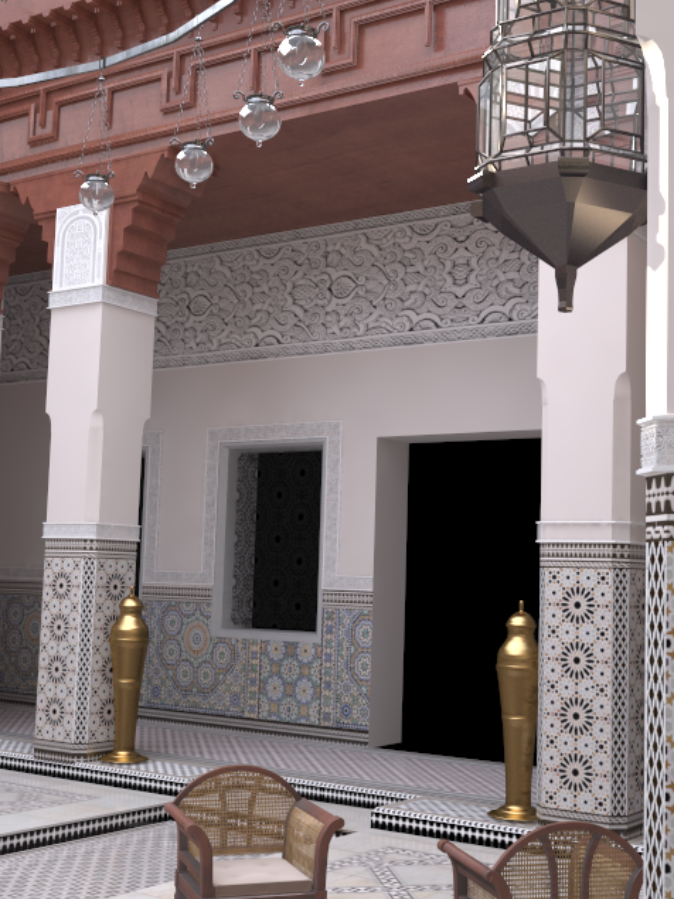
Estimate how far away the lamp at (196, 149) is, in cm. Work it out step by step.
Endpoints: (195, 29), (195, 188)
Actual size ≈ 33.1 cm
Size in pixels = 188 - 29 = 159 px
Focal length ≈ 1260 px
Distance = focal length × actual size / size in pixels = 1260 × 33.1 / 159 = 262.3 cm
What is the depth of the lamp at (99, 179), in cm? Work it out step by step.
Endpoints: (99, 61), (110, 208)
Actual size ≈ 33.4 cm
Size in pixels = √((110 - 99)² + (208 - 61)²) = 147 px
Distance = focal length × actual size / size in pixels = 1260 × 33.4 / 147 = 286.3 cm
